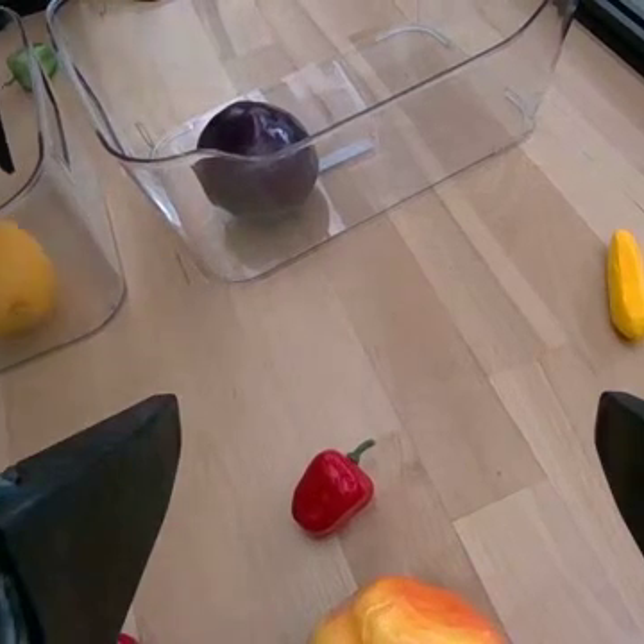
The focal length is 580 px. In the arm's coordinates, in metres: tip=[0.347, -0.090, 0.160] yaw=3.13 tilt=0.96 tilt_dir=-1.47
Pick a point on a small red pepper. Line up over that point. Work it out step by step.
Small red pepper: at (333, 491)
Going straight down, the gripper lands at: (413, 582)
Offset right in the picture ~ -0.029 m
Offset up in the picture ~ 0.032 m
Picture right, in the arm's axes = (cos(yaw), sin(yaw)) = (cos(3.13), sin(3.13)) = (-1.000, 0.012)
Picture up, in the arm's axes = (-sin(yaw), cos(yaw)) = (-0.012, -1.000)
Move = offset right * picture right + offset up * picture up = -0.029 * (-1.000, 0.012) + 0.032 * (-0.012, -1.000) = (0.029, -0.032) m
Goal = tip + move = (0.347, -0.090) + (0.029, -0.032) = (0.376, -0.122) m
Distance to move = sqrt(0.029**2 + (-0.032)**2) = 0.043 m
Lined up before moving (within 0.02 m)? 0.043 >= 0.02, so no
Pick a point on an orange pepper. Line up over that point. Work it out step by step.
Orange pepper: at (406, 614)
Going straight down, the gripper lands at: (413, 582)
Offset right in the picture ~ -0.001 m
Offset up in the picture ~ -0.020 m
Picture right, in the arm's axes = (cos(yaw), sin(yaw)) = (cos(3.13), sin(3.13)) = (-1.000, 0.012)
Picture up, in the arm's axes = (-sin(yaw), cos(yaw)) = (-0.012, -1.000)
Move = offset right * picture right + offset up * picture up = -0.001 * (-1.000, 0.012) + (-0.020) * (-0.012, -1.000) = (0.001, 0.020) m
Goal = tip + move = (0.347, -0.090) + (0.001, 0.020) = (0.348, -0.070) m
Distance to move = sqrt(0.001**2 + 0.020**2) = 0.02002 m
Lined up before moving (within 0.02 m)? 0.02002 >= 0.02, so no
